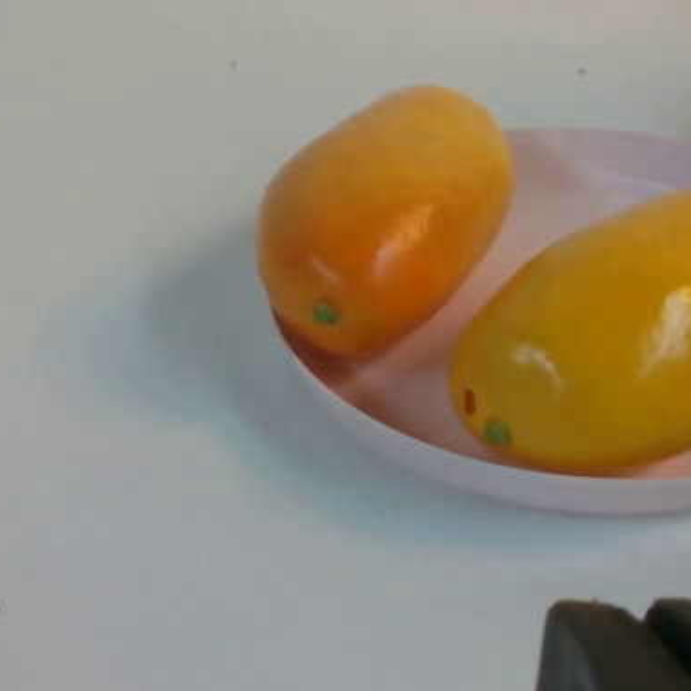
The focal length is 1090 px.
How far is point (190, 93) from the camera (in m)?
0.50
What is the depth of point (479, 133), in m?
0.33
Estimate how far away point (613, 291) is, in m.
0.26
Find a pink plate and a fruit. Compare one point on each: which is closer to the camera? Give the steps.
Pink plate: at (577, 173), depth ≈ 39.7 cm
Fruit: at (379, 219), depth ≈ 30.0 cm
Compare the depths: 30.0 < 39.7
Closer: fruit
